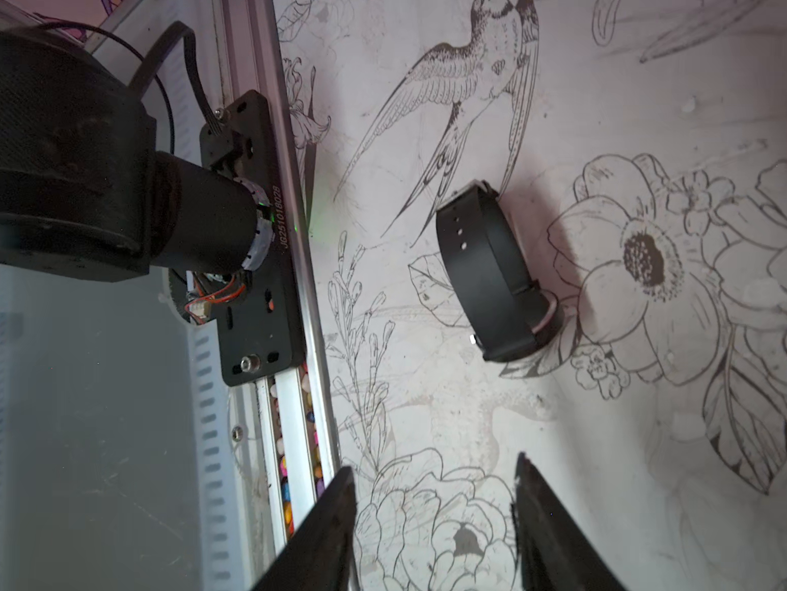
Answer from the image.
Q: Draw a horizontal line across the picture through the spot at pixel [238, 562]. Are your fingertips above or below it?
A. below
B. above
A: B.
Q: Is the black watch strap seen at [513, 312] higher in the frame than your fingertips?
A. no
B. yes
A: B.
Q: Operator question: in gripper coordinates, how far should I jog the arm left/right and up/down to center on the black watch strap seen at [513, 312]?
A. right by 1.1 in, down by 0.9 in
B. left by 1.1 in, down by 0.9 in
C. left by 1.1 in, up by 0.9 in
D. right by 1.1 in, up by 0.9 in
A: D.
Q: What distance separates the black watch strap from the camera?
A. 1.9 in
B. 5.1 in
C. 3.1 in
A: B.
